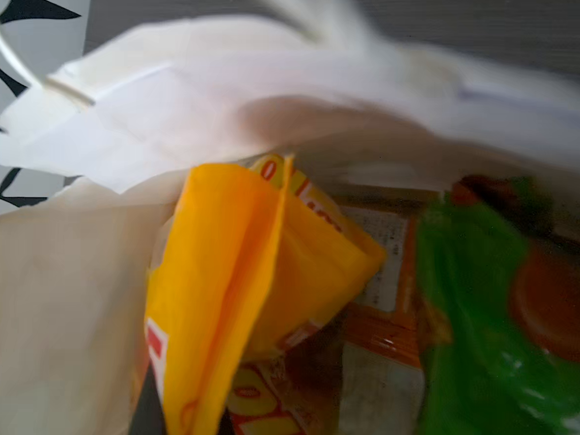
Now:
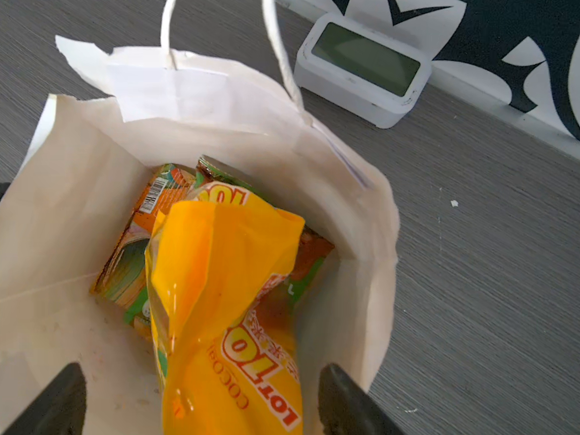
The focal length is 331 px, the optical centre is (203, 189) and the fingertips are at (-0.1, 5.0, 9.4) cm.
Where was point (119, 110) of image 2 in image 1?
[101, 186]
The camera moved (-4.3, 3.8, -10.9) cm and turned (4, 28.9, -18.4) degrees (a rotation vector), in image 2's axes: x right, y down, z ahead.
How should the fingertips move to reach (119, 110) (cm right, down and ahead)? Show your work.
In image 1: (101, 186)
Lens distortion: small
Corrected for the turn = (101, 186) rotated by (-4, -28.9, 18.4) degrees = (-130, 135)
Parallax in x = -130 - 119 = -249 px
Pixels from centre = -130 - 203 = -333 px
Depth = (focal length · move right - pixels from centre · move ahead) / parallax = (331 · (-4.3) - (-333) · (-10.9)) / (-249) = (-1423.3 - 3629.7) / (-249) = -5053 / (-249) = 20.3 cm
Right of the camera ≈ -5.2 cm
Down from the camera ≈ -4.6 cm
From the fingertips = (right, down, depth) - fingertips = (-5.2, -4.6, 20.3) - (-0.1, 5.0, 9.4) = (-5.1, -9.6, 10.9) cm
Between the fingers? no
